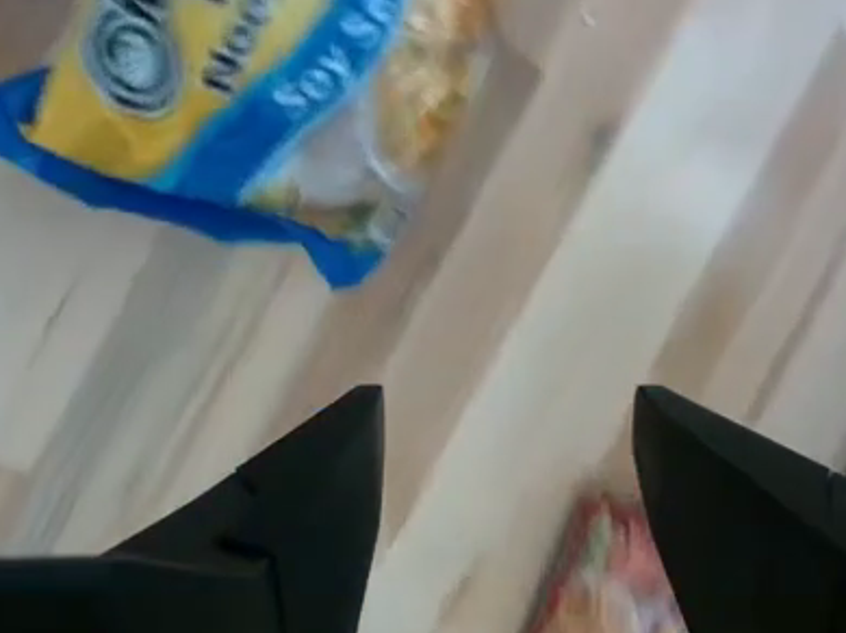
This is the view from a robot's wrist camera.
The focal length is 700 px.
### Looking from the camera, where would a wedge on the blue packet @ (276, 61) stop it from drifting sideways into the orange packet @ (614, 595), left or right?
right

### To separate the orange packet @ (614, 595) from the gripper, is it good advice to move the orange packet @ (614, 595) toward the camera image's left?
no

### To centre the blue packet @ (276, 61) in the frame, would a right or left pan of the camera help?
left

